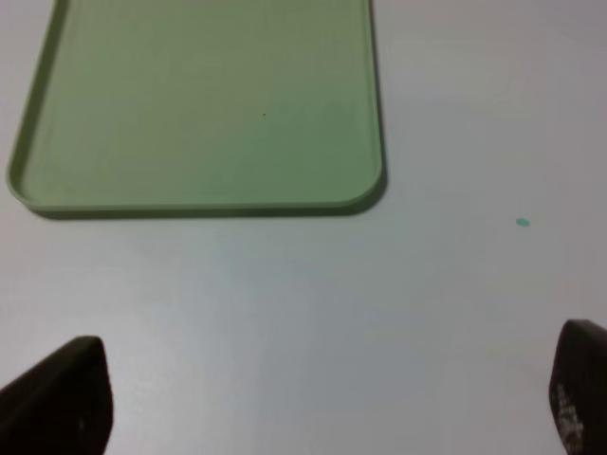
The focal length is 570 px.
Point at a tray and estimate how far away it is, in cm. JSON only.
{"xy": [200, 105], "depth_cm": 44.9}
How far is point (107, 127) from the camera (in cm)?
44.0
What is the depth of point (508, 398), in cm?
34.0
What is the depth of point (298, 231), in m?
0.396
